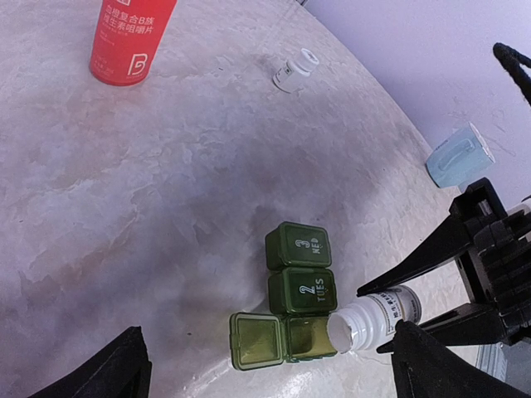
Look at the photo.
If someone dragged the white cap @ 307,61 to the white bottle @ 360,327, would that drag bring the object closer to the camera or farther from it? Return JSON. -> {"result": "closer"}
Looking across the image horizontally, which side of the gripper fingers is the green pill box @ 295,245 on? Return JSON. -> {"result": "right"}
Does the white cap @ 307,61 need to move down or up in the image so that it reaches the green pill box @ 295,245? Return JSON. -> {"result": "down"}
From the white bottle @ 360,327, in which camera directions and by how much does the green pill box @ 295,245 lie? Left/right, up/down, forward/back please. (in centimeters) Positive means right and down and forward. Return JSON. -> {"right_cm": -3.2, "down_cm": -4.0, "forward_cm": 4.0}
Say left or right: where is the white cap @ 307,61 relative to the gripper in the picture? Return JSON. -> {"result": "right"}
